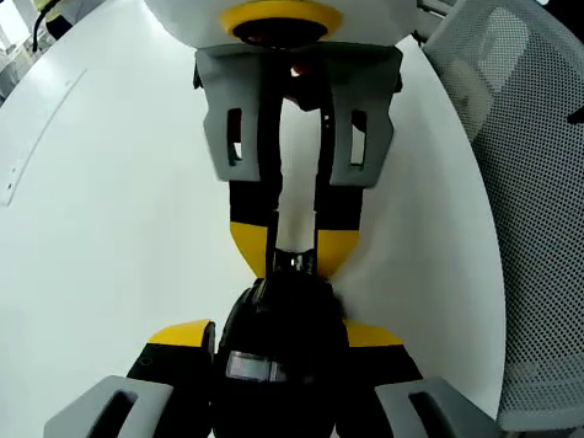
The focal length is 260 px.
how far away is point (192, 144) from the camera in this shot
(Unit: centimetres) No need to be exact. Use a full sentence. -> From where the picture was taken, point (192, 144) is about 22 cm away.
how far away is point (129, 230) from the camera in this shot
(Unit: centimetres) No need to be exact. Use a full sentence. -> From where the picture was taken, point (129, 230) is about 19 cm away.
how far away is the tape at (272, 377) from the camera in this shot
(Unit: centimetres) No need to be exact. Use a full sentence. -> From where the picture was taken, the tape at (272, 377) is about 7 cm away.
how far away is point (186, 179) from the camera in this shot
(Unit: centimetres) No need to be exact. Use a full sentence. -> From where the picture was taken, point (186, 179) is about 21 cm away.
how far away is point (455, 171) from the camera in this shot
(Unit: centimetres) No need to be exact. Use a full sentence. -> From where the picture was taken, point (455, 171) is about 19 cm away.
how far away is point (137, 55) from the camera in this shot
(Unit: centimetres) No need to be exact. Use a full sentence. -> From where the picture was taken, point (137, 55) is about 32 cm away.
